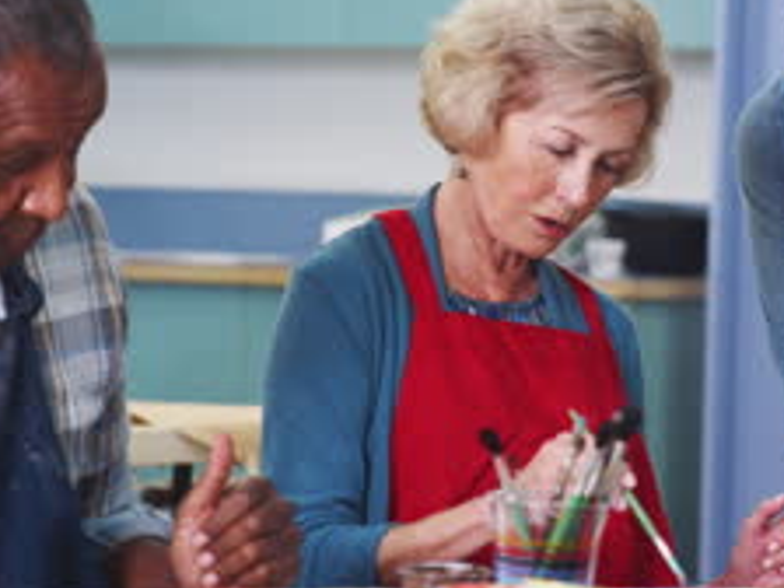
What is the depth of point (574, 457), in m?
2.708
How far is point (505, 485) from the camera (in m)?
2.618
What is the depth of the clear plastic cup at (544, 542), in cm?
261.9
